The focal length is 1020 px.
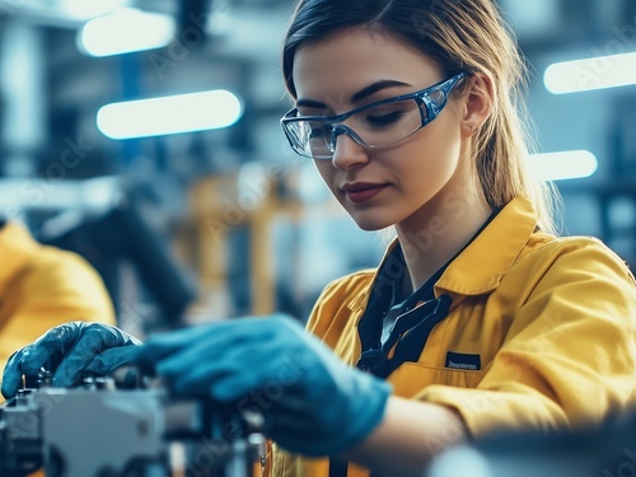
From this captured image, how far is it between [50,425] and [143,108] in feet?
17.0

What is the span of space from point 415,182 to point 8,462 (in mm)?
593

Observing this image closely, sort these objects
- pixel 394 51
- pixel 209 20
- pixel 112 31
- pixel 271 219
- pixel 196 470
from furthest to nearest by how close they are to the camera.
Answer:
pixel 271 219, pixel 112 31, pixel 209 20, pixel 394 51, pixel 196 470

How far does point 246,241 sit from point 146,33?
3714 mm

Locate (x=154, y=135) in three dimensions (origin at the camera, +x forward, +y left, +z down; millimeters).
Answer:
(6245, 990, -625)

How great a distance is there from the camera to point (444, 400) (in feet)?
3.52

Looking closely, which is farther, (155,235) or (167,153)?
(167,153)

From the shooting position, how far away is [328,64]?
1.29 meters

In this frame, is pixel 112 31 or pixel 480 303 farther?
pixel 112 31

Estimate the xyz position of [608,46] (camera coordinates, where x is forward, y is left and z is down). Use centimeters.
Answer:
(501, -144, -95)

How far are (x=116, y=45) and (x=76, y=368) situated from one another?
4.28 meters

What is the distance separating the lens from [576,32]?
588cm

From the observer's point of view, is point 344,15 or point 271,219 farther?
point 271,219

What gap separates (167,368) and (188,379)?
2cm

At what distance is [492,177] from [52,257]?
156cm

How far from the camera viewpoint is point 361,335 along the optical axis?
150cm

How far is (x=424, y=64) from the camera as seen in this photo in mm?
1323

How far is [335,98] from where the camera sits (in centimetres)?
129

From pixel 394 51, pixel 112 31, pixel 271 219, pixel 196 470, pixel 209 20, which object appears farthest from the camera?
pixel 271 219

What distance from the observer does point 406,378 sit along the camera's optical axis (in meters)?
1.34

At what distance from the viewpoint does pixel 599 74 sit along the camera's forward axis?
504 centimetres

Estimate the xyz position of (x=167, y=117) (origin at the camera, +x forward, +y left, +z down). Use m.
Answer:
(6.34, 0.93, -0.74)

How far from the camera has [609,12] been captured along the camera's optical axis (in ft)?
18.2
